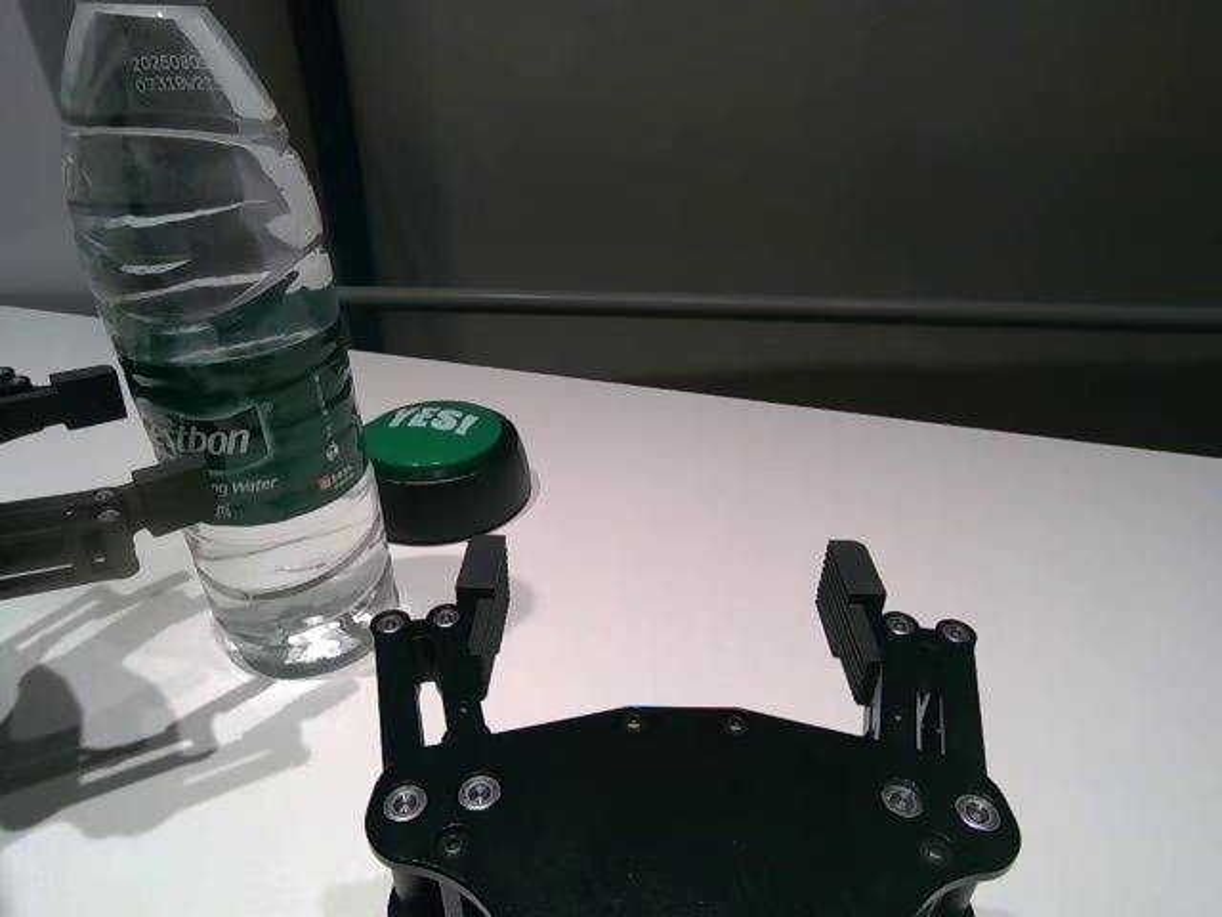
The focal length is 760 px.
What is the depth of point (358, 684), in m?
0.264
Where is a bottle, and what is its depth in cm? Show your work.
Location: (220, 325)
Edges: (120, 366), (337, 293)
Size in pixels = sqrt((337 - 120)^2 + (366 - 293)^2) = 229 px
Physical size ≈ 6.2 cm
Depth = focal length * physical size / size in pixels = 760 * 6.2 / 229 = 20.6 cm
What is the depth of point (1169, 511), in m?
0.344
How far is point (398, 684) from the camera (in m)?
0.133
